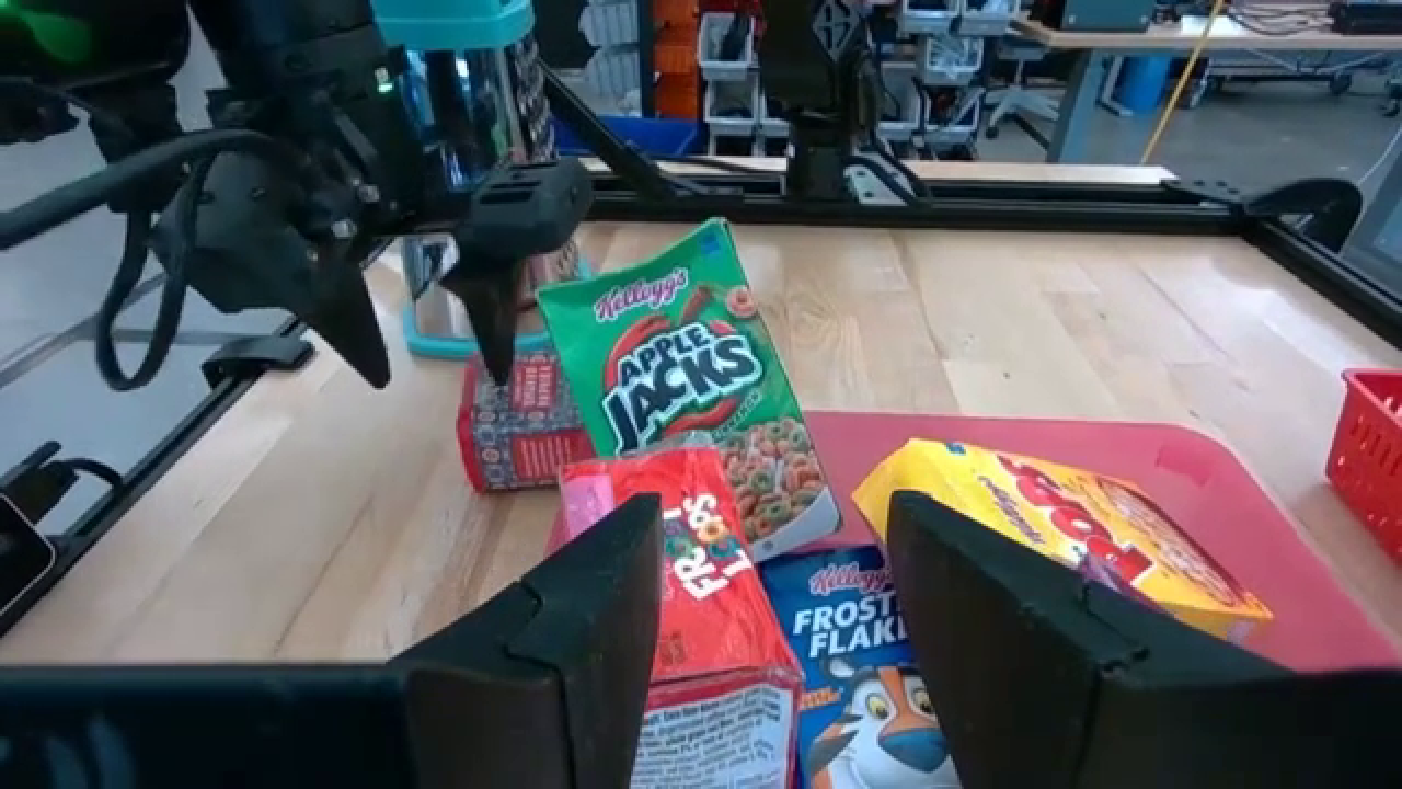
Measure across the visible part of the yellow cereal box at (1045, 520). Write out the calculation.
Actual size ≈ 13.6 cm
Edges: (872, 469), (1229, 575)
Apparent size = √((1229 − 872)² + (575 − 469)²) = 372 px
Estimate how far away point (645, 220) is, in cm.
61.7
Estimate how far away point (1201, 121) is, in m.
3.555
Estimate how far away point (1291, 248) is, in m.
0.547
